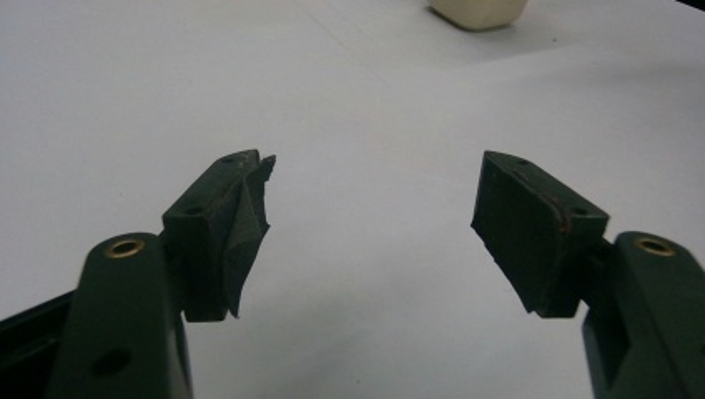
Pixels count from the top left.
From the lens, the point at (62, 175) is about 17.2 centimetres away.
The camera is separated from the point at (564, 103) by 27.2 centimetres.
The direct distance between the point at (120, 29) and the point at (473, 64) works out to 28.2 centimetres.
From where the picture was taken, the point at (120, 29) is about 27.6 centimetres away.
